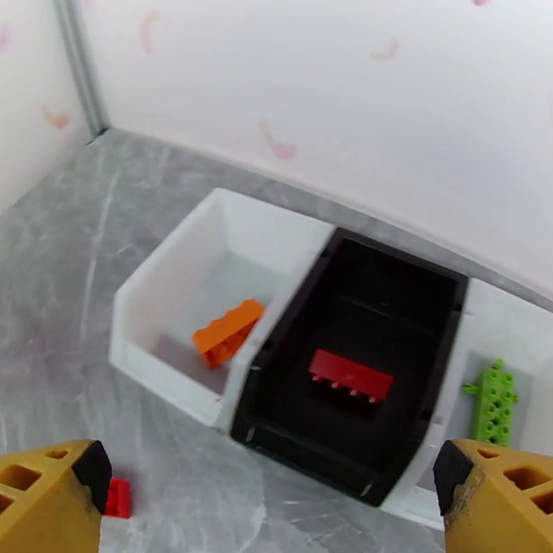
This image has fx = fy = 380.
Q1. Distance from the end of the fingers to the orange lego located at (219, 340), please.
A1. roughly 216 mm

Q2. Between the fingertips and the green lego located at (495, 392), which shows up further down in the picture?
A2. the fingertips

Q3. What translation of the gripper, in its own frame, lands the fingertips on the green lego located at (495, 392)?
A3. right by 186 mm, then down by 119 mm, then forward by 133 mm

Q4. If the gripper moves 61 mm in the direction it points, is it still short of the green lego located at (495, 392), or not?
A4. yep

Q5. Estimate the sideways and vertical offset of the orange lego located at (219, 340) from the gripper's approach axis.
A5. left by 41 mm, then down by 98 mm

